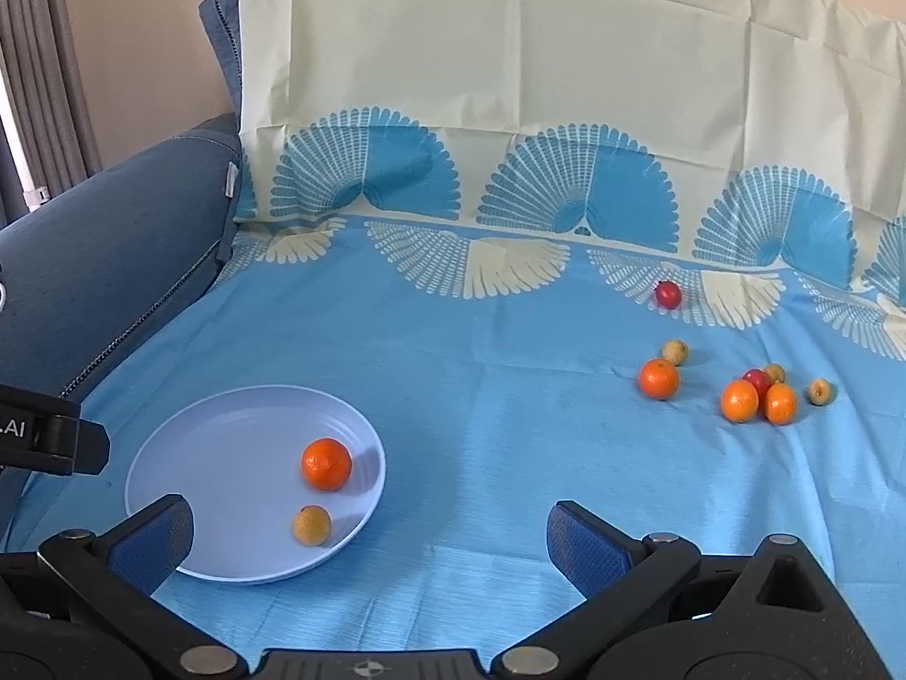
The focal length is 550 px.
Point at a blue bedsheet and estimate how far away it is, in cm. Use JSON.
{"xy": [504, 406], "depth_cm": 45.9}
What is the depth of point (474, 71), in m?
0.603
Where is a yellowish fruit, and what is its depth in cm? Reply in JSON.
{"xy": [313, 524], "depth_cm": 34.6}
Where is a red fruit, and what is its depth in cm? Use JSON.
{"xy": [666, 291], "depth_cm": 54.5}
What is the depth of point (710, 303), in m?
0.542
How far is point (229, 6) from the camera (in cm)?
65.2
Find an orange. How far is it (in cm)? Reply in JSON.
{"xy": [326, 465], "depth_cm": 38.2}
